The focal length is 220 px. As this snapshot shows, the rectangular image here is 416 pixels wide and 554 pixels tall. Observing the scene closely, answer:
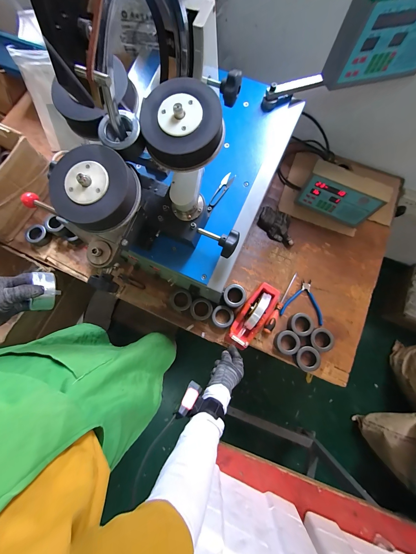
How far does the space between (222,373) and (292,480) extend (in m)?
0.353

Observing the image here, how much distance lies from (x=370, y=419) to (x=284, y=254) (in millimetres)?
1026

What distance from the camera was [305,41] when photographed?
622mm

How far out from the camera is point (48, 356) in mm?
388

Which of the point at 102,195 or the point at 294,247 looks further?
the point at 294,247

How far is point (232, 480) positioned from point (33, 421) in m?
0.547

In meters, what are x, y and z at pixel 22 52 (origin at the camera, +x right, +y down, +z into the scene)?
(-0.566, -0.687, 0.671)

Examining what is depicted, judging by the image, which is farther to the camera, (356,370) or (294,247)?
(356,370)

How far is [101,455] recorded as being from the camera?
29.2 cm

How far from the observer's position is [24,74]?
710 mm

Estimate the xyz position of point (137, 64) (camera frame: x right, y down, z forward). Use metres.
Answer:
(-0.207, -0.621, 0.642)

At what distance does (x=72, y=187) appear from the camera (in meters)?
0.345

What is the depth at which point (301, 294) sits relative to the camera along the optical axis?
70.8 cm

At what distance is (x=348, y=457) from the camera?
3.729 feet

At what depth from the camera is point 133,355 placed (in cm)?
53.6

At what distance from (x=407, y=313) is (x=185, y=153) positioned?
54.01 inches

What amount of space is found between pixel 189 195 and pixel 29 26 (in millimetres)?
968

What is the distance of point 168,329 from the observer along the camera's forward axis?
1330mm

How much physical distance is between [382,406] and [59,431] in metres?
1.455

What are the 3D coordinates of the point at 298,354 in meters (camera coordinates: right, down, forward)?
(0.265, 0.226, 0.642)

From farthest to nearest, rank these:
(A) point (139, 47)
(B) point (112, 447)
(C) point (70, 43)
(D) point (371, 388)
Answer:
(D) point (371, 388)
(A) point (139, 47)
(B) point (112, 447)
(C) point (70, 43)

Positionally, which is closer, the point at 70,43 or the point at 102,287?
the point at 70,43

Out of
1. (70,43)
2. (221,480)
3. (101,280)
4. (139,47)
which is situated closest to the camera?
(70,43)
